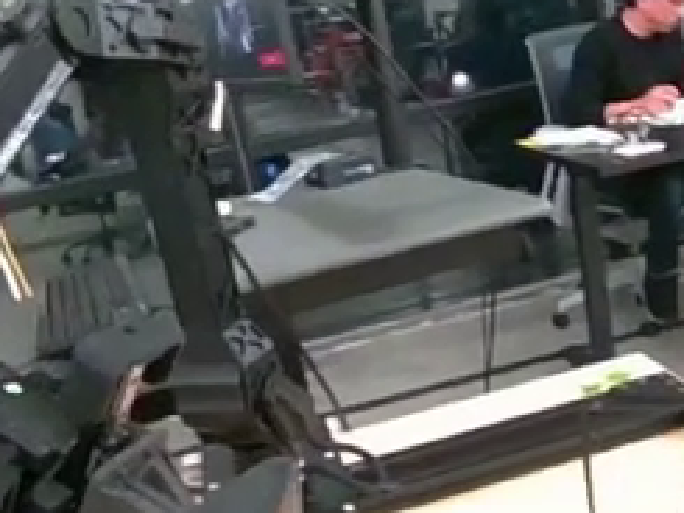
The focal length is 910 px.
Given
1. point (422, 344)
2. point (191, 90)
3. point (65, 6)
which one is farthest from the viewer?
point (422, 344)

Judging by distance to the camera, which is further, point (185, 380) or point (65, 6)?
point (185, 380)

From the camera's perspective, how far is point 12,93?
1.728 ft

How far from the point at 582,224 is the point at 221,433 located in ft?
7.615

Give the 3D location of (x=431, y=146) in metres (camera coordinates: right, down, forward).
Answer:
(0.389, -0.462, 3.881)

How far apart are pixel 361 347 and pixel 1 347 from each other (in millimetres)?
2662

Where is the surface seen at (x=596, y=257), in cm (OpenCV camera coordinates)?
(83.6, 0.6, 290.9)

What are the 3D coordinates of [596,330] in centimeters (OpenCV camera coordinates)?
(86.8, 25.2, 300.0)

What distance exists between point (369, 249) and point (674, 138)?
1736 mm

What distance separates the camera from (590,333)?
9.893 feet

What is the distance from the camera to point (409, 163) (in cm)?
160.3

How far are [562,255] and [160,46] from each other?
3.440 metres

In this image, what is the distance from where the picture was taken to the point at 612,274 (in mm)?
3678

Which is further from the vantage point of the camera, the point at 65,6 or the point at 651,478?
the point at 651,478

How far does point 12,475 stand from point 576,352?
3.051 m

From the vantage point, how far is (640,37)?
3.022 metres

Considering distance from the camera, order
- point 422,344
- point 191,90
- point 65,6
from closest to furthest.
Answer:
point 65,6
point 191,90
point 422,344

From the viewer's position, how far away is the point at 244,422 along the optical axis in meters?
0.697

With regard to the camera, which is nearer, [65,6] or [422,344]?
[65,6]

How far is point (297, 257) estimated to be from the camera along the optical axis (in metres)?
1.129

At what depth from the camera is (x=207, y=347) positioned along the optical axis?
2.244ft

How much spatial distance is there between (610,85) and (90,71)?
2.691 meters

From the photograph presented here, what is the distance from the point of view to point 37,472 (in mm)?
402
